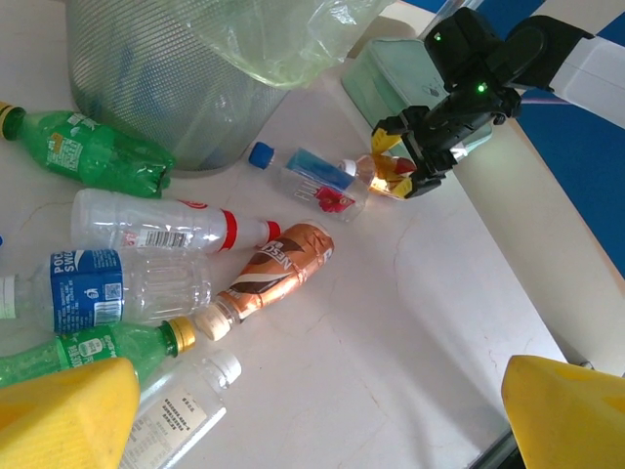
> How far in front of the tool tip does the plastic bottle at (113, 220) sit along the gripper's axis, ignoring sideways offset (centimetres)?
Roughly 22.2 cm.
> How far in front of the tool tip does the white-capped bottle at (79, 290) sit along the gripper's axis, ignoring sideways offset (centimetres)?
Roughly 16.1 cm.
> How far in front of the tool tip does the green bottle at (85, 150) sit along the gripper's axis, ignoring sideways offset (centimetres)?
Roughly 26.7 cm.
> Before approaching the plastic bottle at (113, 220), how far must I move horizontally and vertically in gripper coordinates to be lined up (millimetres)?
Left by 170 mm and down by 56 mm.
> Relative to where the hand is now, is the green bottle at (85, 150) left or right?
Left.
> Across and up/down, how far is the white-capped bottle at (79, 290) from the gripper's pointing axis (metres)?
Left by 0.172 m and down by 0.085 m.
